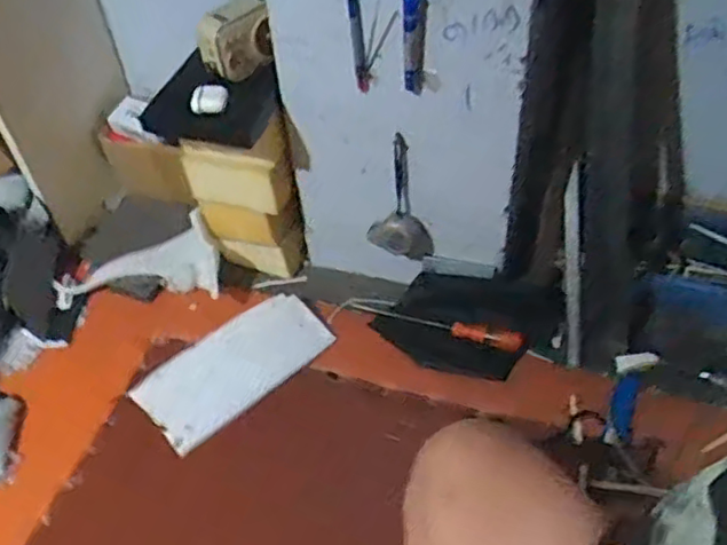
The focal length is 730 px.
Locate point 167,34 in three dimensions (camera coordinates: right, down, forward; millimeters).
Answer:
(-349, -423, 1292)

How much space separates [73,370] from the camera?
1.14 m

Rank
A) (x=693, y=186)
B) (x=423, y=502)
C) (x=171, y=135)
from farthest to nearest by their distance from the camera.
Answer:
(x=693, y=186), (x=171, y=135), (x=423, y=502)

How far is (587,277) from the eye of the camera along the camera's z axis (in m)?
1.30

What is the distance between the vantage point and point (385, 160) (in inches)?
41.53

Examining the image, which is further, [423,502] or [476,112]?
[476,112]

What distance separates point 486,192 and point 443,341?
0.771 ft

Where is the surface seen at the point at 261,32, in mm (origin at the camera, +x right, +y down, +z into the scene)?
(-136, -321, 975)

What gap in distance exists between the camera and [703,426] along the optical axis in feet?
3.43

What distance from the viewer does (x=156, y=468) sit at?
100.5cm

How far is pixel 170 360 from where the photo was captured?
44.23 inches

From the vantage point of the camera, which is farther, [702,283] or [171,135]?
[702,283]

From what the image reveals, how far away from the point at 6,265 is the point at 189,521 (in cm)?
54.3

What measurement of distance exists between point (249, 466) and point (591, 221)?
2.282 feet

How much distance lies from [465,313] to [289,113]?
1.460ft

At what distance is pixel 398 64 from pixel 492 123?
171 millimetres

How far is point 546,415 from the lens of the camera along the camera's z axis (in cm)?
106.3

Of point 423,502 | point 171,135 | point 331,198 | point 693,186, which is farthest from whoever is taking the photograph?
point 693,186

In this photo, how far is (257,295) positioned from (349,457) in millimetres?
337

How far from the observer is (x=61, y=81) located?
1.25 metres

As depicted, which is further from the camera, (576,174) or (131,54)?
(131,54)

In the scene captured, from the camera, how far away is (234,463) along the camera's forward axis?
1.02 meters

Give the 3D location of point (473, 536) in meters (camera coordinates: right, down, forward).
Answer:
(0.101, 0.244, 0.682)
